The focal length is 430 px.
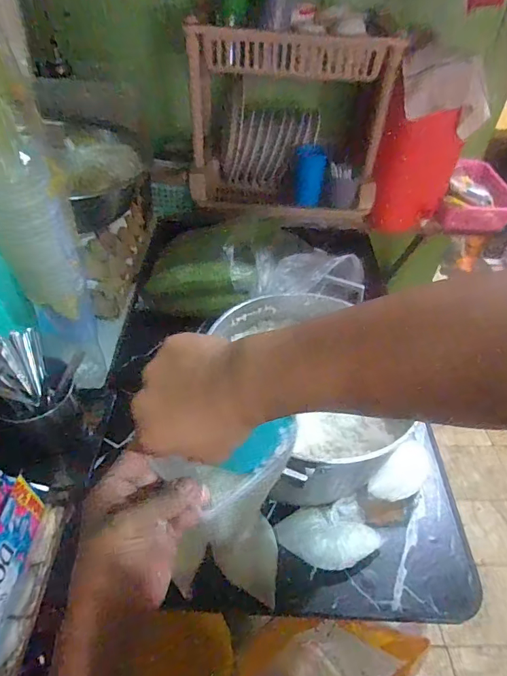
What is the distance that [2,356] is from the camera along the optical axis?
56.6cm

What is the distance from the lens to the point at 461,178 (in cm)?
119.8

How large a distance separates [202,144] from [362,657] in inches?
43.33

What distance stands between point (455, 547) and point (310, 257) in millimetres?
580

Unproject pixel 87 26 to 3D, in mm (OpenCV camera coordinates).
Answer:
(-348, -651, 893)

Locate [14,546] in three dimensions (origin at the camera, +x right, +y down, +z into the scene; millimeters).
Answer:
(-261, 228, 467)

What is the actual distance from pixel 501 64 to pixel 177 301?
102.2 centimetres

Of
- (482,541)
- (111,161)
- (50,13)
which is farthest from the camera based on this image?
(482,541)

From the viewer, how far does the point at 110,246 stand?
767mm

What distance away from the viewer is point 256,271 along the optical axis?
35.11 inches

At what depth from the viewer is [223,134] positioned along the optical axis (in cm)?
105.4

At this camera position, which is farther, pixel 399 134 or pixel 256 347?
pixel 399 134

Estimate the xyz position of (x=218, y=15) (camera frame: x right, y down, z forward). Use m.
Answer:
(-0.076, -0.703, 0.932)

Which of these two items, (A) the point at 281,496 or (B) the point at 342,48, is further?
(B) the point at 342,48

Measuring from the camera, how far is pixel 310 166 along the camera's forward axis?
1019 mm

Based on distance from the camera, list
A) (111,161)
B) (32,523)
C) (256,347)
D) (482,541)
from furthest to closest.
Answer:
(482,541) > (111,161) > (32,523) > (256,347)

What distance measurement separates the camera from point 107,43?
36.83 inches

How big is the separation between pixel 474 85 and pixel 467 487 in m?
1.125

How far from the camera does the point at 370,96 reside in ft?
3.089

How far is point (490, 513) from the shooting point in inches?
50.82

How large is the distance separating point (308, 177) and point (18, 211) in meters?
0.771

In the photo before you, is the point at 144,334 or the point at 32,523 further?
the point at 144,334

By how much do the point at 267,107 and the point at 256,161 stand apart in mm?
125
